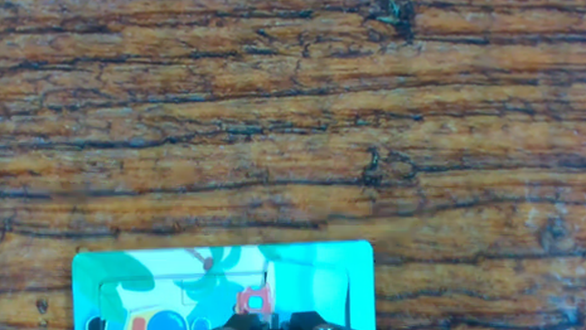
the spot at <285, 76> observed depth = 29 centimetres.
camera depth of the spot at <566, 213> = 29 centimetres.
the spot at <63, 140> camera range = 28 centimetres.
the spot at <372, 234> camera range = 29 centimetres.
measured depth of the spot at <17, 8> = 28 centimetres.
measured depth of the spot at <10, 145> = 28 centimetres.
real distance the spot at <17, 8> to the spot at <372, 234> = 21 centimetres.
